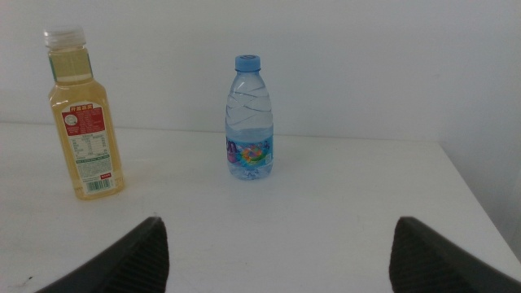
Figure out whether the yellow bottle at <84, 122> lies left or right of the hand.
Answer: Left, as far as I can tell.
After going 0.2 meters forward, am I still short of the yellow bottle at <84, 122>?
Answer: Yes
